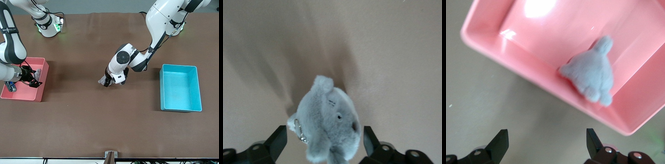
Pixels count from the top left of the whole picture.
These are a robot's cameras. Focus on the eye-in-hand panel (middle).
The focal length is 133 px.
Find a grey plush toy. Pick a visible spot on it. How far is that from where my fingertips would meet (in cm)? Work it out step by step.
Where the fingertips would meet: at (325, 133), depth ≈ 16.4 cm
Grey plush toy: at (325, 121), depth ≈ 12.9 cm
Forward = object depth - fingertip depth = 12.9 - 16.4 = -3.5 cm
Right of the fingertips ≈ 0.2 cm
Down from the fingertips ≈ -2.5 cm
Total distance = sqrt(forward^2 + right^2 + down^2) = sqrt((-3.5)^2 + 0.2^2 + (-2.5)^2) = 4.3 cm
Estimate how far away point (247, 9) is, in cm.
14.5
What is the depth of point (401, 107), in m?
0.205
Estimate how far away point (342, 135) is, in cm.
13.0
